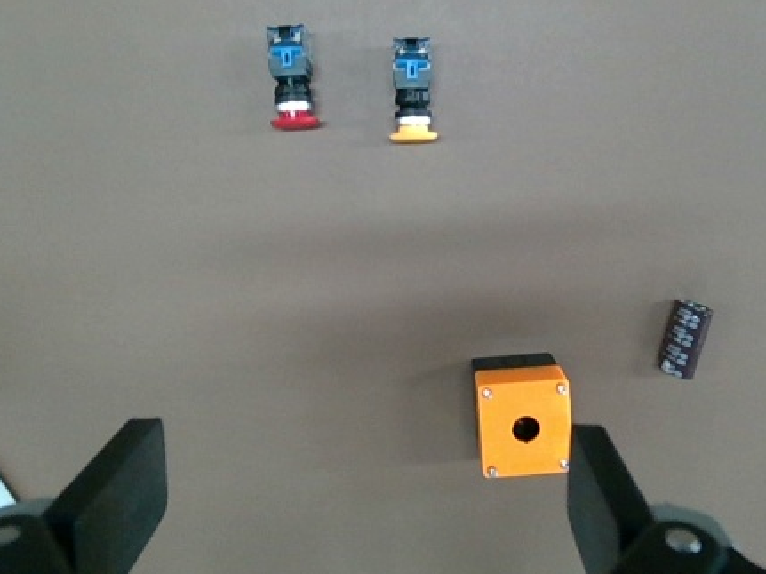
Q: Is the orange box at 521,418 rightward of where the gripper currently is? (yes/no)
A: Yes.
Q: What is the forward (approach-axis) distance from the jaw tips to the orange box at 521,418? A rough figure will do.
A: Something like 37 centimeters.
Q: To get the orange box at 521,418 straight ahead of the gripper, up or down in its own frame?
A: Move the gripper down.
